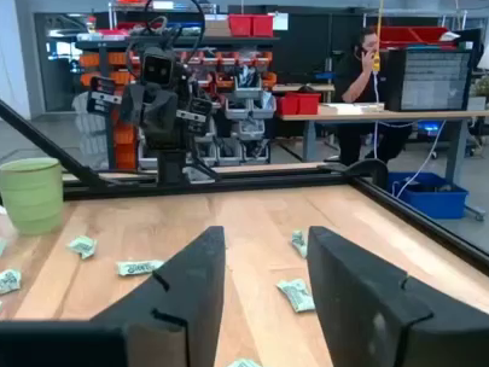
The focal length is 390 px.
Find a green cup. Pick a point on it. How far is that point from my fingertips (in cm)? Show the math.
Where the fingertips would meet: pixel (264, 240), depth ≈ 10.9 cm
Green cup: pixel (29, 178), depth ≈ 54.6 cm
Ahead = object depth - fingertip depth = 54.6 - 10.9 = 43.7 cm
Right of the fingertips ≈ -28.7 cm
Down from the fingertips ≈ -1.3 cm
Distance = √(ahead² + right² + down²) = √(43.7² + (-28.7)² + (-1.3)²) = 52.3 cm
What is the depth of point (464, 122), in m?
2.764
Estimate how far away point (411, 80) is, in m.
2.348
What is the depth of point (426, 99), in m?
2.401
